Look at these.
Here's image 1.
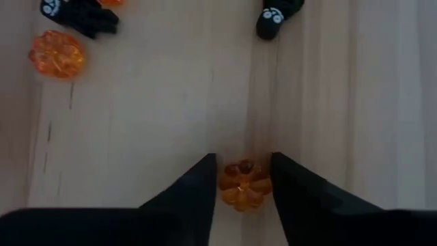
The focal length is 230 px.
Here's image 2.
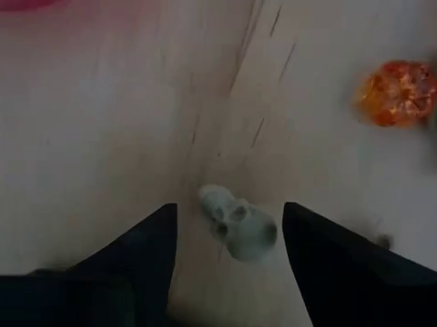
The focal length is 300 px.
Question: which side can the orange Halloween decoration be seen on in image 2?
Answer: Right.

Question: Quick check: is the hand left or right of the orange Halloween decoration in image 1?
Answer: Right.

